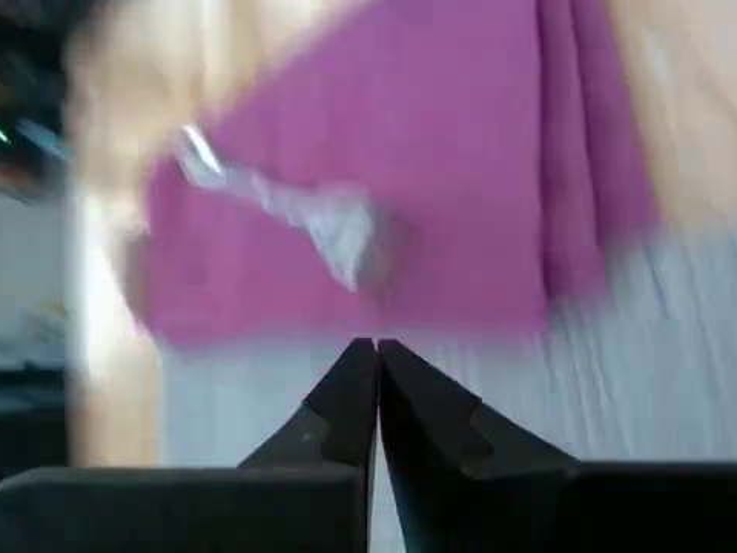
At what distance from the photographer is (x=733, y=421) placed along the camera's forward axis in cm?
11.3

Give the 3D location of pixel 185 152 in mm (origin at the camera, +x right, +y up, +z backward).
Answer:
(-100, 68, -266)

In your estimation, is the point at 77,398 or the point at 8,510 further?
the point at 77,398

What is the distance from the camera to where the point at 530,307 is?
0.142 meters

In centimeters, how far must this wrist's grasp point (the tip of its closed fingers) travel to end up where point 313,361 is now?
9.0

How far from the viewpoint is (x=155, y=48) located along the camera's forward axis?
0.967 feet

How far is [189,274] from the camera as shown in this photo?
257mm

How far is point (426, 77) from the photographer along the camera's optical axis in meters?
0.168

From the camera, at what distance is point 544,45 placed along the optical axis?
14.3 centimetres

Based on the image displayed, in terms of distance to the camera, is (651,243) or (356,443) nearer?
(356,443)

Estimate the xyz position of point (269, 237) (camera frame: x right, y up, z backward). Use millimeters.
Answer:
(-44, 17, -216)

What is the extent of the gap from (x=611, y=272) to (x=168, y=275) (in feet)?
0.734

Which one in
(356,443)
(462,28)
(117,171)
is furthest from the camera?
(117,171)

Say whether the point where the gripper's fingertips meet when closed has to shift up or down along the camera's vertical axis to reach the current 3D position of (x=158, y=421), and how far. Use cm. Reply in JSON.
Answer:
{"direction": "down", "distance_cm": 6.3}

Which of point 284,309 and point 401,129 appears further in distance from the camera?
point 284,309

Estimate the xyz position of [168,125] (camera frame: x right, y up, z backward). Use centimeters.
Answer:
(-11.6, 8.7, -27.9)

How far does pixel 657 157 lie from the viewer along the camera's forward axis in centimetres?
12.4

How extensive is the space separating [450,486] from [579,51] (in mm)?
123

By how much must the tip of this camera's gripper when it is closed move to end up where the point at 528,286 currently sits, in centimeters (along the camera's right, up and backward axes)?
(4.2, 1.6, -3.3)

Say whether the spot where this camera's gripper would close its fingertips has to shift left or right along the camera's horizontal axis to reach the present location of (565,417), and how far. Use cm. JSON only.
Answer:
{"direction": "right", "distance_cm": 4.9}

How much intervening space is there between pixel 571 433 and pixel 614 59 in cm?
9.7

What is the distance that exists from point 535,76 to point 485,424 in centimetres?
11.2

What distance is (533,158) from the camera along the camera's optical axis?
0.471 feet

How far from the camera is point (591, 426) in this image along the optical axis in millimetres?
131

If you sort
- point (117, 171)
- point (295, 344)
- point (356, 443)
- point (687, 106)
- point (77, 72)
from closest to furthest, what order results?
1. point (356, 443)
2. point (687, 106)
3. point (295, 344)
4. point (117, 171)
5. point (77, 72)

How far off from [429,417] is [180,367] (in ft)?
0.715

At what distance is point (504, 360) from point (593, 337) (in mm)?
25
